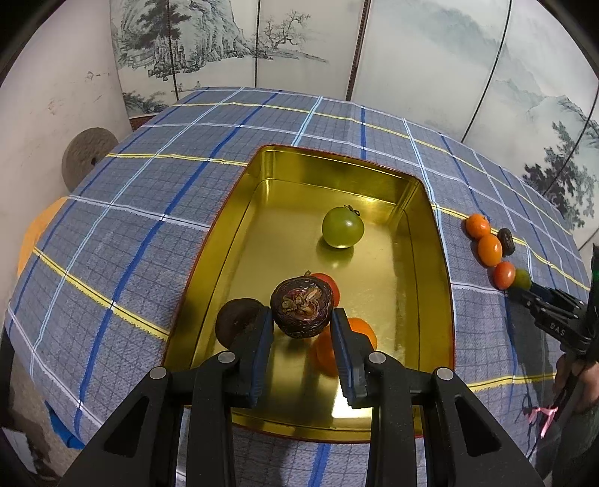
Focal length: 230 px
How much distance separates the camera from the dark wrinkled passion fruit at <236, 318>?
Its depth is about 13.6 centimeters.
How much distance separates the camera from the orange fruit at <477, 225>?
Its depth is about 22.5 centimeters.
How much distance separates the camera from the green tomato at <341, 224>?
Its depth is about 18.9 centimeters.
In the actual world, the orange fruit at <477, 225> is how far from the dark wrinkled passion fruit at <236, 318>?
roughly 28.9 centimeters
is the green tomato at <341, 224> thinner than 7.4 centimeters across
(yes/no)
Yes.
